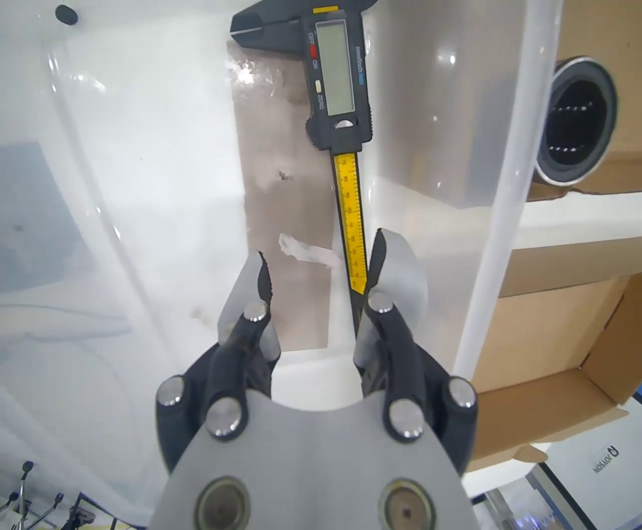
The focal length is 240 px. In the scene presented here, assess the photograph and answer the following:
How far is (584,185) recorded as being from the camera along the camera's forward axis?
0.112 meters

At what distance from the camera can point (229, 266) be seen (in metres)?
0.169

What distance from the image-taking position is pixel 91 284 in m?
0.160

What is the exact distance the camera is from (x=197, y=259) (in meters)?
0.163

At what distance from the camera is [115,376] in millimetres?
199

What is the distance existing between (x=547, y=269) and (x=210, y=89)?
0.233 metres

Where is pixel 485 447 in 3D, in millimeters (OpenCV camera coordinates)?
(175, 204, 240)

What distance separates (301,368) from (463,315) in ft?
0.568

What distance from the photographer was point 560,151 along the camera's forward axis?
0.325ft

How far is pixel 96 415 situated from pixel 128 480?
6.16 inches

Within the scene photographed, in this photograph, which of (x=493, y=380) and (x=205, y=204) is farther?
(x=493, y=380)

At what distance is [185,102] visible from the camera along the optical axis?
4.86 inches

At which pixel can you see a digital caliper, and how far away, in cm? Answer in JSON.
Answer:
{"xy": [337, 90], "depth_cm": 11.9}

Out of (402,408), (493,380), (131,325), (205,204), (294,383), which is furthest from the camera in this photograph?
(493,380)

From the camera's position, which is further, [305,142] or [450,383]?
[305,142]

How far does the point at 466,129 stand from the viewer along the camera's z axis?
0.257ft

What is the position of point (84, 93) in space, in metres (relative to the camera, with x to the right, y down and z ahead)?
(-0.125, -0.086, 0.113)
